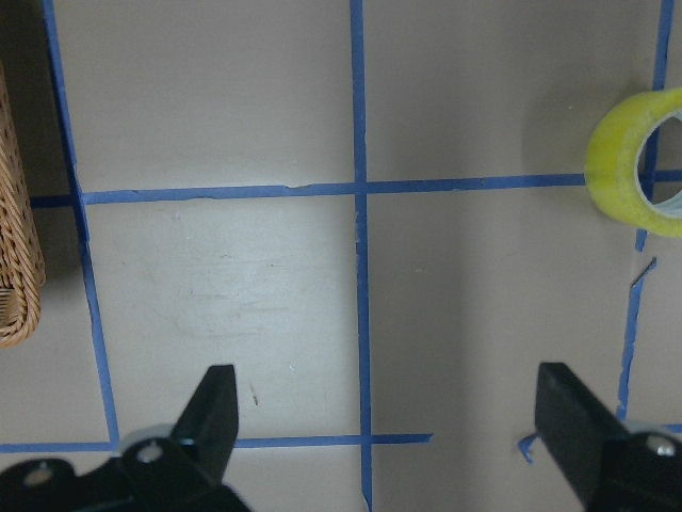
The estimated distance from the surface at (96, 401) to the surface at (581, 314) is 45 cm.
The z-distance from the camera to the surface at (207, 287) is 43 cm.
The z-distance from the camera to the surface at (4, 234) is 35 cm.
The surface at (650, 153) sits 41 cm from the camera.
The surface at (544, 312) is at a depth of 44 cm.
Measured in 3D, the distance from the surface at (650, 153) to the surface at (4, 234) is 50 cm.
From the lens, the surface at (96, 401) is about 46 cm away.
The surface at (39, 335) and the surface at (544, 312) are 45 cm apart.
